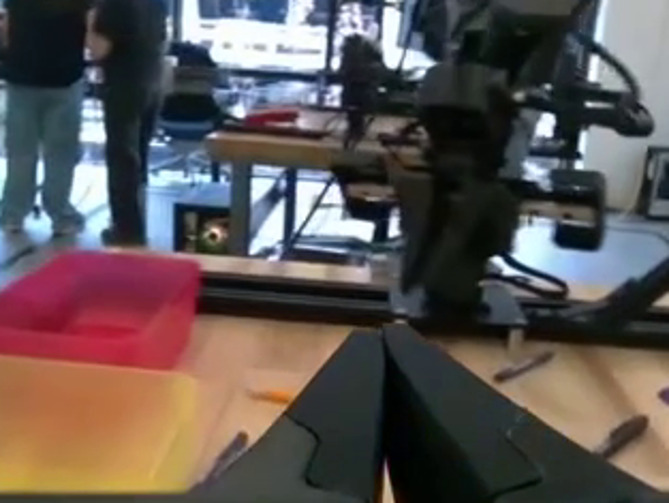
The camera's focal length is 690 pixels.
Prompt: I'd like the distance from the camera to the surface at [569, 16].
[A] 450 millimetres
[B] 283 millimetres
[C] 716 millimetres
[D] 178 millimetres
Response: A

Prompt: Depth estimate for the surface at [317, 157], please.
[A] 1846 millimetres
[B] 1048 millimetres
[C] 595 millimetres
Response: A

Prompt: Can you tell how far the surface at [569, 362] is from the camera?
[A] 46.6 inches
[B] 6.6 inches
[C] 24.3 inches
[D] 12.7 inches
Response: C

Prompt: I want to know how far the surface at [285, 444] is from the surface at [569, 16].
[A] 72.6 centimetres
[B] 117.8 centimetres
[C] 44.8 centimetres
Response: C

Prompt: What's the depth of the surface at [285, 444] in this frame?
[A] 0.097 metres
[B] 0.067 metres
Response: B

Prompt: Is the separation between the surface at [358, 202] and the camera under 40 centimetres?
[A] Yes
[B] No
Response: B

